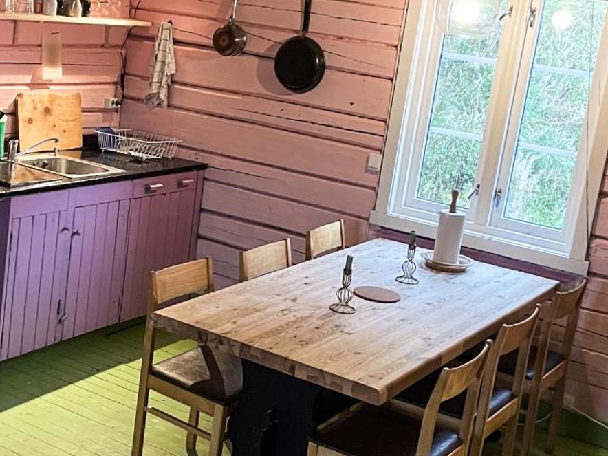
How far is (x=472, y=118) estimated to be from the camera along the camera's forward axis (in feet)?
17.6

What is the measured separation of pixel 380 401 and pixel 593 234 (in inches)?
86.0

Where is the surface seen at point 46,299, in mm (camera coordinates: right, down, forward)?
(-1232, 342, 5004)

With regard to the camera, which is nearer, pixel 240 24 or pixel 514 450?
pixel 514 450

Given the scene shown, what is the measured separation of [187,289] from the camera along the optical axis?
4.04 m

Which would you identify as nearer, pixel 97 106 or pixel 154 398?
pixel 154 398

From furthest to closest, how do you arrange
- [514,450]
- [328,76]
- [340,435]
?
[328,76]
[514,450]
[340,435]

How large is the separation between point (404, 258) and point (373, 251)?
151mm

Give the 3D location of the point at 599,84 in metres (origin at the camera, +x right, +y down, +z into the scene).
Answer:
(1.33, -0.65, 4.97)

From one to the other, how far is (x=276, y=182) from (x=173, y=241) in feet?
2.15

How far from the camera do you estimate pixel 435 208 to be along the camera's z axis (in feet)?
18.0

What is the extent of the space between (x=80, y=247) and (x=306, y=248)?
1.10 m

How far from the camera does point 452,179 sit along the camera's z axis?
5.44m

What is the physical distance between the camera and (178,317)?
11.8 ft

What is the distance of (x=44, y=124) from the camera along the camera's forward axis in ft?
18.1

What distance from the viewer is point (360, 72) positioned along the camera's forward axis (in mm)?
5491

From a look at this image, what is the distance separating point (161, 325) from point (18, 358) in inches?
69.1

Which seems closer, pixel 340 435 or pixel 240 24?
pixel 340 435

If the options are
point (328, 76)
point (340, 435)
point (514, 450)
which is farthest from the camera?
point (328, 76)

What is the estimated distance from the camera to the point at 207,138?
19.5ft

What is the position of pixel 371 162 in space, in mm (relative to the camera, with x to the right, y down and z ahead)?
(341, -334, 5501)

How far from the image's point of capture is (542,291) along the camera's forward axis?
4576 millimetres

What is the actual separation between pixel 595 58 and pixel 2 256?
2.83 m
